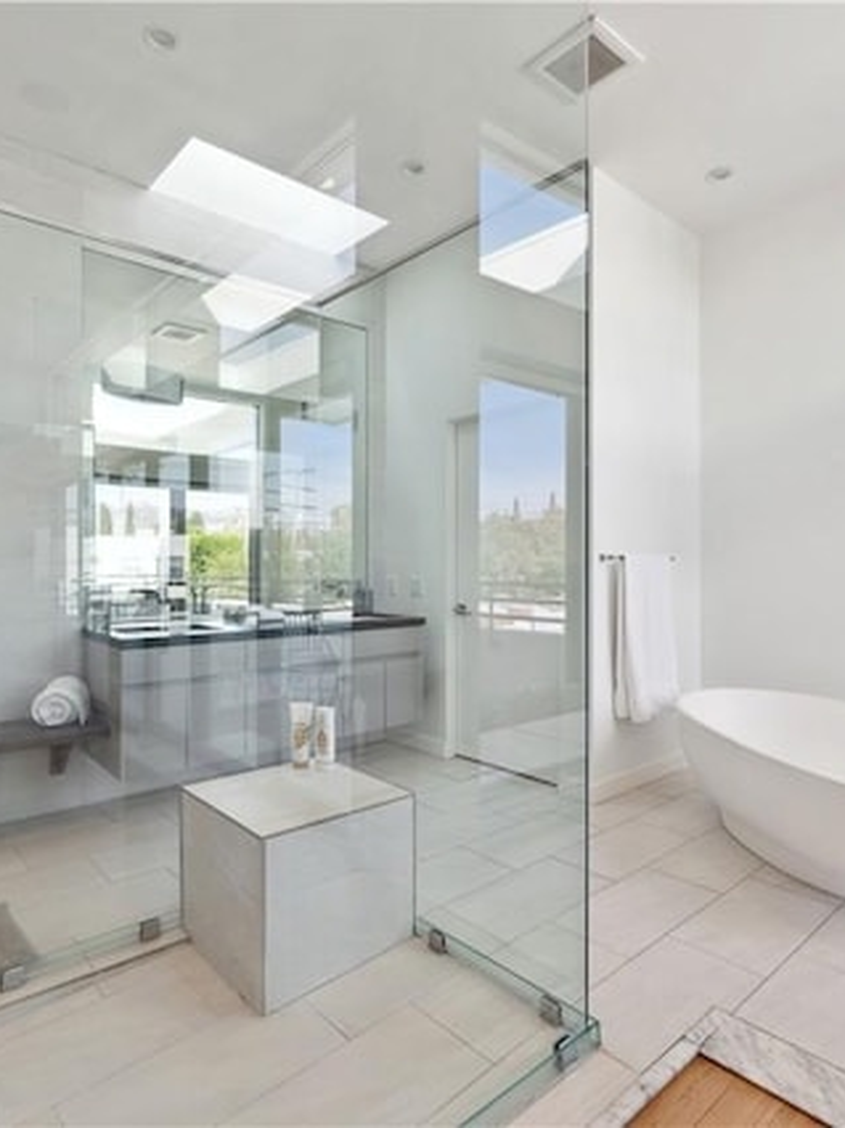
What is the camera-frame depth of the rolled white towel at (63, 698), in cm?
282.6
